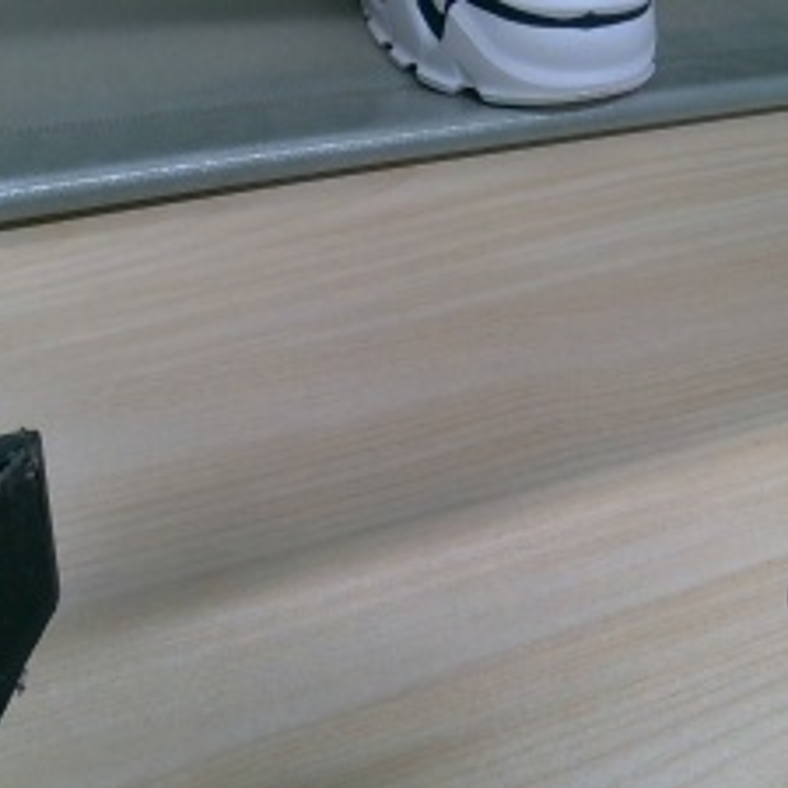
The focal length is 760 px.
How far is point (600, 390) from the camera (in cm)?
18.7
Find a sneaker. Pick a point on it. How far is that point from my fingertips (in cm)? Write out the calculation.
Where the fingertips would meet: at (418, 471), depth ≈ 11.4 cm
Sneaker: at (527, 50), depth ≈ 20.9 cm
Forward = object depth - fingertip depth = 20.9 - 11.4 = 9.5 cm
Right of the fingertips ≈ 3.8 cm
Down from the fingertips ≈ -11.0 cm
Straight-line distance = sqrt(forward^2 + right^2 + down^2) = sqrt(9.5^2 + 3.8^2 + (-11.0)^2) = 15.0 cm
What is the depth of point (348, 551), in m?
0.156
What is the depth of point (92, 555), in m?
0.148
